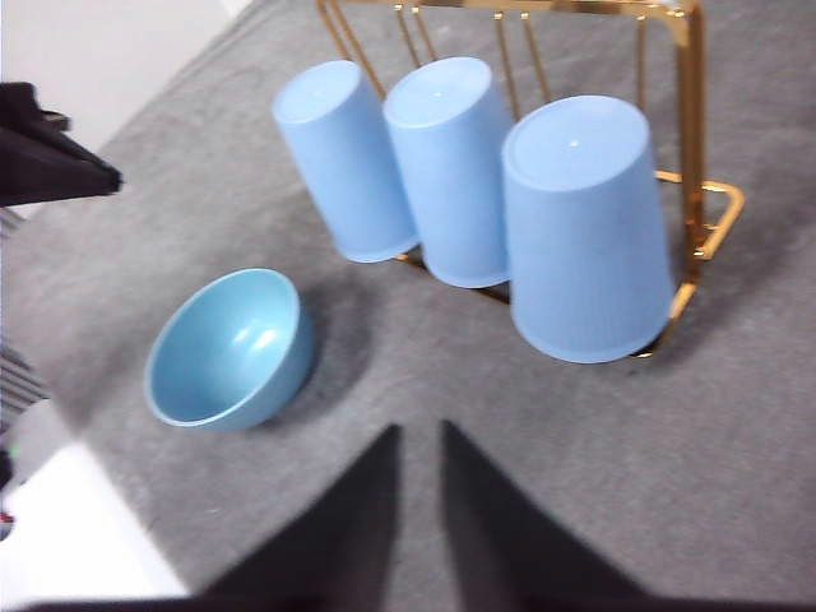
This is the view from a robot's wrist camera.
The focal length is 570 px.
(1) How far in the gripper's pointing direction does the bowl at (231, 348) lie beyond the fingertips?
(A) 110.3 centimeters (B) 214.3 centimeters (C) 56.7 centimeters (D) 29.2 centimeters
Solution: D
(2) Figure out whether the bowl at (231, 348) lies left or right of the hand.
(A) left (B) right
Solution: A
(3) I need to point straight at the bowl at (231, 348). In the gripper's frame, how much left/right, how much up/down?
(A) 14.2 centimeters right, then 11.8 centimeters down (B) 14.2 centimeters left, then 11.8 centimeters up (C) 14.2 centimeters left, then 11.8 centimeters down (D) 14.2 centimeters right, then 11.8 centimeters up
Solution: C
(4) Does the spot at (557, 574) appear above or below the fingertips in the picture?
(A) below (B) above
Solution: A
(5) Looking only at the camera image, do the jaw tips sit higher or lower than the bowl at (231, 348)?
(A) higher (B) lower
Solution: B
